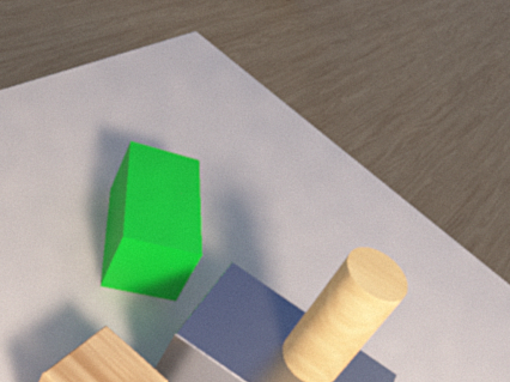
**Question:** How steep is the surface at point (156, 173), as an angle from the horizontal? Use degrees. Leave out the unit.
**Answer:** 0

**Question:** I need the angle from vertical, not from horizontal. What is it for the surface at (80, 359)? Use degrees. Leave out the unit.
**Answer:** 90

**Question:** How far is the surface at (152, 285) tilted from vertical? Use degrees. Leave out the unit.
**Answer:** 0

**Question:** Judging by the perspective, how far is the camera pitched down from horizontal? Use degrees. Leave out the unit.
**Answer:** 37

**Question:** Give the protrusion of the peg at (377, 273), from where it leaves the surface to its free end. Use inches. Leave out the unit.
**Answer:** 3

